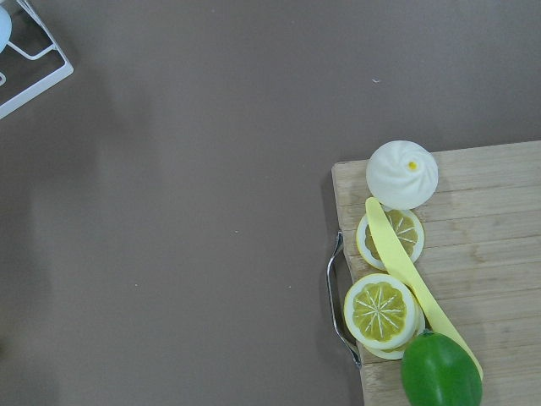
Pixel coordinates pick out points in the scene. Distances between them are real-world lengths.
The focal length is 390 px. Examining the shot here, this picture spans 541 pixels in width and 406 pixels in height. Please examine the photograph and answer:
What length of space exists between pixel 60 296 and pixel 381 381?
0.288 metres

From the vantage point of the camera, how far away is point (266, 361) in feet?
1.118

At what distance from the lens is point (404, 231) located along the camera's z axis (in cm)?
34.2

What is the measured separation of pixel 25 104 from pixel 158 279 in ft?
0.720

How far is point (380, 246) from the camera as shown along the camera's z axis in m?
0.336

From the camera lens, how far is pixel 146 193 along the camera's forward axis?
36.8cm

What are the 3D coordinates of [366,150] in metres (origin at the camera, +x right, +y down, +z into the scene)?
(0.091, -0.053, 0.375)

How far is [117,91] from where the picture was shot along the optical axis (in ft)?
1.269

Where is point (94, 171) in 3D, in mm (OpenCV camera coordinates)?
(-167, -32, 372)

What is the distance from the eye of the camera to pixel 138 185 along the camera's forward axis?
1.213 feet

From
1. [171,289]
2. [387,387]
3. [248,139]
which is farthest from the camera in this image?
[248,139]

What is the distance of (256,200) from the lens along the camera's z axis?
1.202 ft

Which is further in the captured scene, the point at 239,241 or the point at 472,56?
the point at 472,56

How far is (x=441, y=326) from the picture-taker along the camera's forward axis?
0.323 m

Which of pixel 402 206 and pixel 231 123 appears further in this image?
pixel 231 123

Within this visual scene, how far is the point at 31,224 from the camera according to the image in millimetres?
364

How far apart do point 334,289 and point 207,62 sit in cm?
25.2

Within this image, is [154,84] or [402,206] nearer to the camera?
[402,206]

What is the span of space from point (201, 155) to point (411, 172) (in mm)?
189

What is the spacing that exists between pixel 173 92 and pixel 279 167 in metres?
0.128

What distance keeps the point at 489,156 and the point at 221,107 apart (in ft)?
0.834

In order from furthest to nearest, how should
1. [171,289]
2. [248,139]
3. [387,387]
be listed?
[248,139] > [171,289] > [387,387]

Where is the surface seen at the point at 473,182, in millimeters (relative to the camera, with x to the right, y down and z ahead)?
(183, -21, 355)
